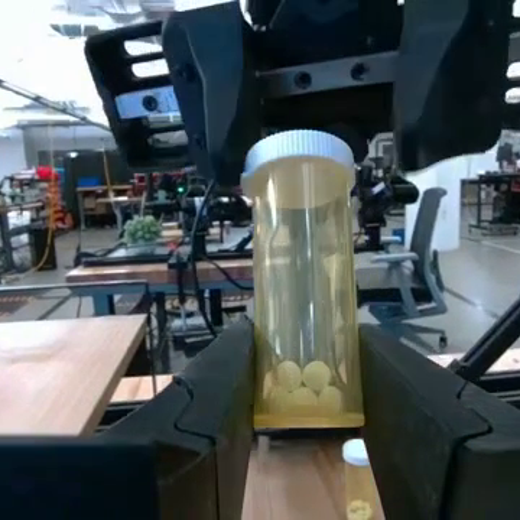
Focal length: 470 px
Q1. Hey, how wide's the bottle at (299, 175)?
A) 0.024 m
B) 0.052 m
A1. A

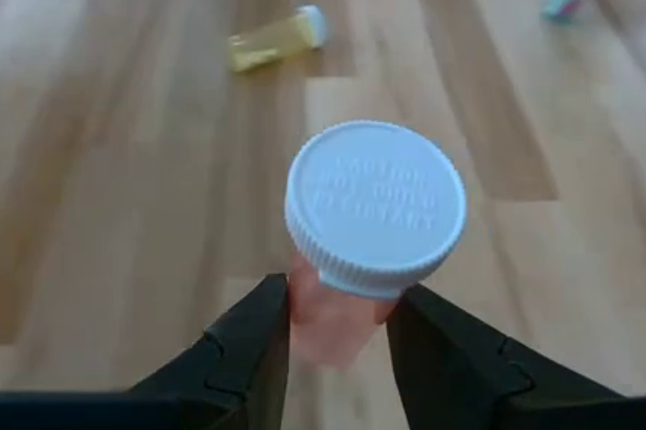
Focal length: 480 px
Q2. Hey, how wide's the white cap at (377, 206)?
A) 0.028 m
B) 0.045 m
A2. A

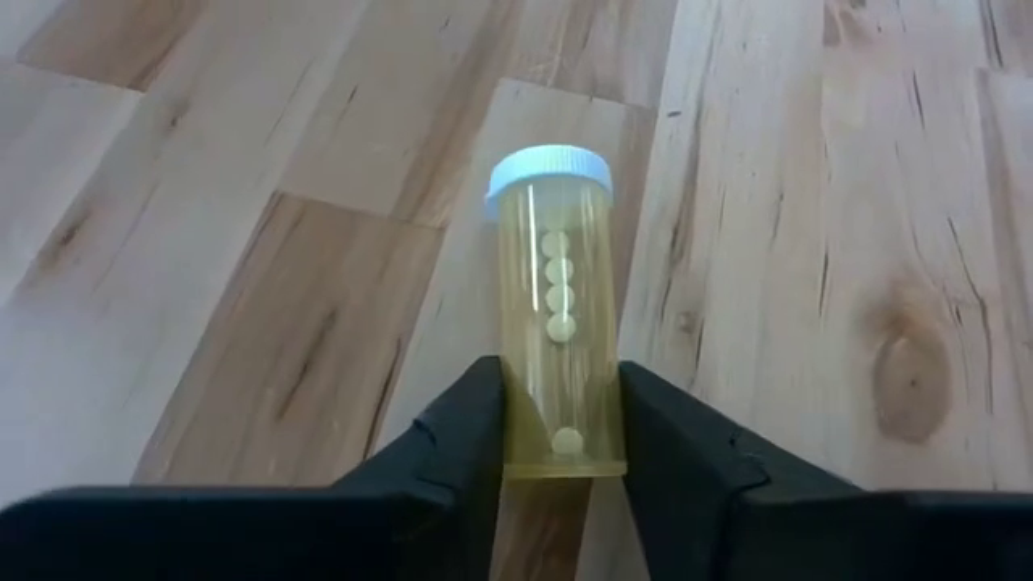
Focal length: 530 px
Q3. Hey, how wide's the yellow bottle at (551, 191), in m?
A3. 0.023 m.

